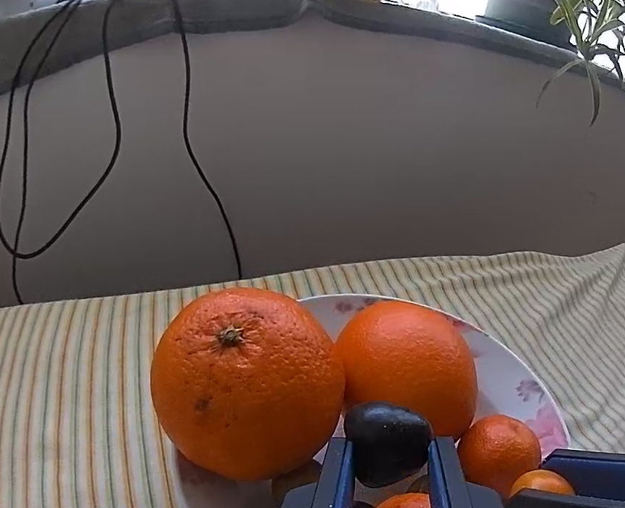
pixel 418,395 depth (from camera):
161mm
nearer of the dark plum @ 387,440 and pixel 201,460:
the dark plum @ 387,440
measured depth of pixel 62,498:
162mm
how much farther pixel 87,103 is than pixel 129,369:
104mm
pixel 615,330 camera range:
294mm
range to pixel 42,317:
259mm
